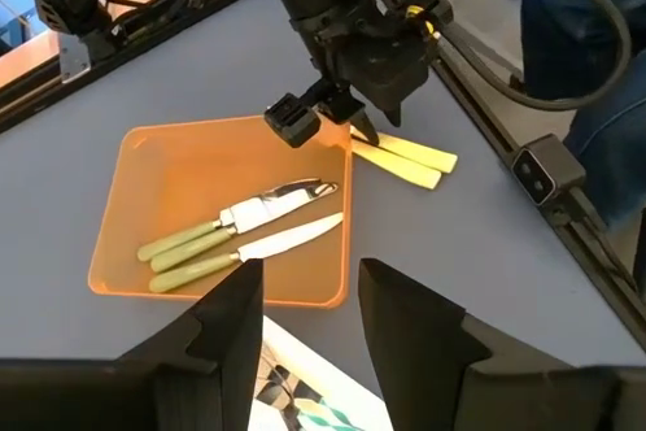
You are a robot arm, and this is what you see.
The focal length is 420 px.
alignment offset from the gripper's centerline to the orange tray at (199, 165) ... left: 3.9 inches / down: 3.0 inches
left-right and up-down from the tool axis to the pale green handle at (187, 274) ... left: 3.9 inches / down: 6.7 inches
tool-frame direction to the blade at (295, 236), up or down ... down
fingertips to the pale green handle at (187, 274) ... 14.0 inches
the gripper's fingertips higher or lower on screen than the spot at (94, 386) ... higher
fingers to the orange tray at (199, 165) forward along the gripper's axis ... 15.4 inches
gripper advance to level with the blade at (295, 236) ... 11.7 inches
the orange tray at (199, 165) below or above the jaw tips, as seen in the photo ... above
